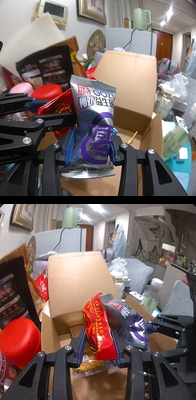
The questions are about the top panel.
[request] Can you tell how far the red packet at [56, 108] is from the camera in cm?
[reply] 12.2 cm
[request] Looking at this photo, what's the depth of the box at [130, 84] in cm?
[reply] 28.5 cm
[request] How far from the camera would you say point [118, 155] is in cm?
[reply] 6.8 cm
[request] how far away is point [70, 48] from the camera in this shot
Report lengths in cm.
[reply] 26.9 cm
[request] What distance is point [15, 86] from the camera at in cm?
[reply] 24.2 cm
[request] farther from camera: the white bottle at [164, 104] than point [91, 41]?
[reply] no
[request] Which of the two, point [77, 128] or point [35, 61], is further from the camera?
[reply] point [35, 61]
